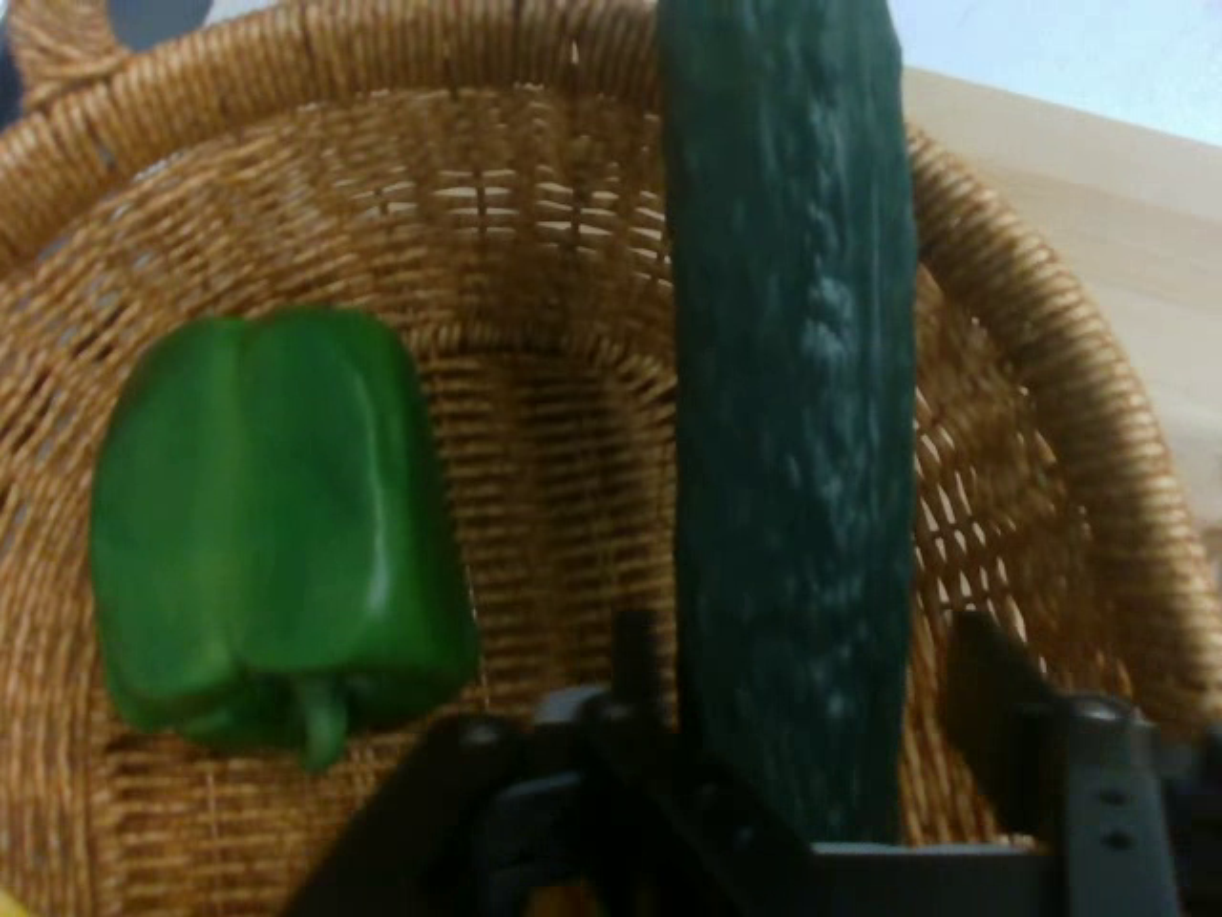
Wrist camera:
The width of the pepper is 0.067 m.
